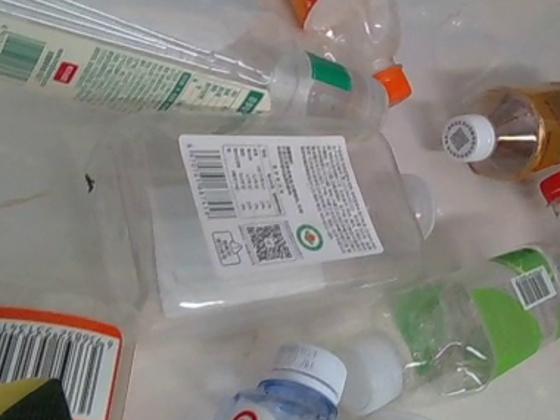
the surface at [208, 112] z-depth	24.3 centimetres
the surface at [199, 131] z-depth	23.5 centimetres
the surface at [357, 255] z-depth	24.9 centimetres
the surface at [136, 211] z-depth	21.3 centimetres
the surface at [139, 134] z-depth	22.2 centimetres
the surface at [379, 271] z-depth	25.4 centimetres
